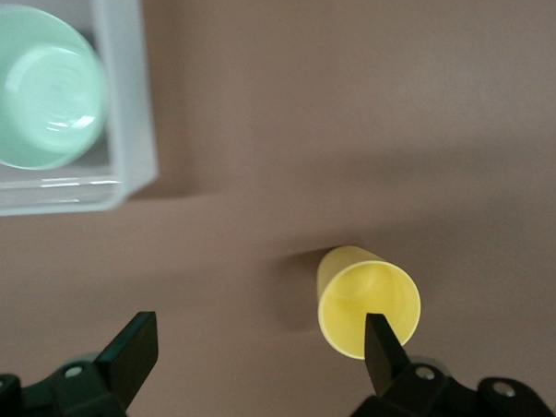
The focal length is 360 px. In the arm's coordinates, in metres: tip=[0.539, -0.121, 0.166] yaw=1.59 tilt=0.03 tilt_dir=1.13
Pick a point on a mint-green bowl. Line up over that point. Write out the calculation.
Mint-green bowl: pixel (45, 80)
Where the gripper would land: (267, 247)
Error right in the image: about -0.189 m
Error up in the image: about 0.155 m
Image right, in the arm's axes = (cos(yaw), sin(yaw)) = (cos(1.59), sin(1.59)) = (-0.019, 1.000)
Image up, in the arm's axes = (-sin(yaw), cos(yaw)) = (-1.000, -0.019)
Move = error right * image right + error up * image up = -0.189 * (-0.019, 1.000) + 0.155 * (-1.000, -0.019) = (-0.151, -0.192) m
New position = tip + move = (0.539, -0.121) + (-0.151, -0.192) = (0.388, -0.313) m
Distance to move = sqrt((-0.151)^2 + (-0.192)^2) = 0.244 m
Lined up already (within 0.02 m)? 0.244 >= 0.02, so no
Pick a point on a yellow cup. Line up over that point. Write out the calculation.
Yellow cup: pixel (359, 283)
Where the gripper would land: (267, 247)
Error right in the image: about 0.086 m
Error up in the image: about -0.037 m
Image right, in the arm's axes = (cos(yaw), sin(yaw)) = (cos(1.59), sin(1.59)) = (-0.019, 1.000)
Image up, in the arm's axes = (-sin(yaw), cos(yaw)) = (-1.000, -0.019)
Move = error right * image right + error up * image up = 0.086 * (-0.019, 1.000) + (-0.037) * (-1.000, -0.019) = (0.035, 0.087) m
New position = tip + move = (0.539, -0.121) + (0.035, 0.087) = (0.574, -0.034) m
Distance to move = sqrt(0.035^2 + 0.087^2) = 0.094 m
Lined up already (within 0.02 m)? 0.094 >= 0.02, so no
